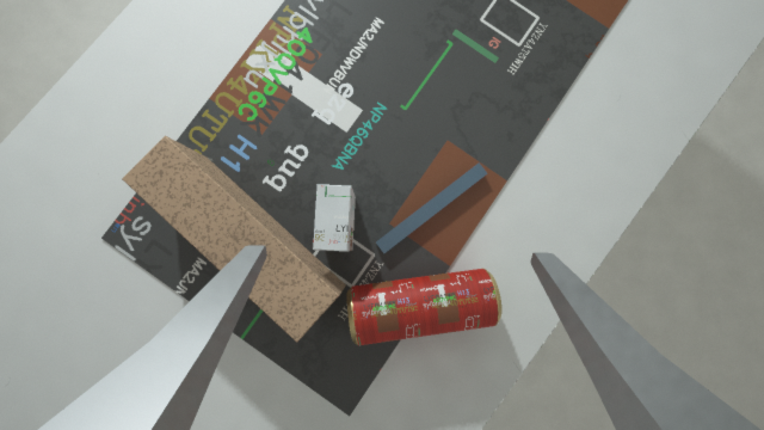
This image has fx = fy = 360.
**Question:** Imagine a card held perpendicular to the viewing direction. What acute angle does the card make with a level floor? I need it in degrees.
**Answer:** 5

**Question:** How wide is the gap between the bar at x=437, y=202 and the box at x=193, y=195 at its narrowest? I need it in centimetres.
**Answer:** 4.9

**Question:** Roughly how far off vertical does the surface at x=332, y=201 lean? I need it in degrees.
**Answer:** 90

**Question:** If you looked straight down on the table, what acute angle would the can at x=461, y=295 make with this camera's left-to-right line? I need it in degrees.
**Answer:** 8

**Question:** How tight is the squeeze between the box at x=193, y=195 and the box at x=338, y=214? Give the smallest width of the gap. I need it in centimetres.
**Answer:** 1.2

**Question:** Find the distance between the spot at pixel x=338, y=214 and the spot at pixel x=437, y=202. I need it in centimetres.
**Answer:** 11.2

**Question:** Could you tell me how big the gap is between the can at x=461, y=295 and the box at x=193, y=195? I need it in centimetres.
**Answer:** 0.4

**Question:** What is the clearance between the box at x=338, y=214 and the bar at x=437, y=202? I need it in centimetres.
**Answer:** 2.3

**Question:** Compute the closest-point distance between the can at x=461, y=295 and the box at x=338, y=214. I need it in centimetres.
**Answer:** 3.3

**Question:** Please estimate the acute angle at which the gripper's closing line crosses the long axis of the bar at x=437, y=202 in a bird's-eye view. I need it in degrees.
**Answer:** 39

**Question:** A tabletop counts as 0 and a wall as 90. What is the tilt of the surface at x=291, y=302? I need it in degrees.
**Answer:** 0

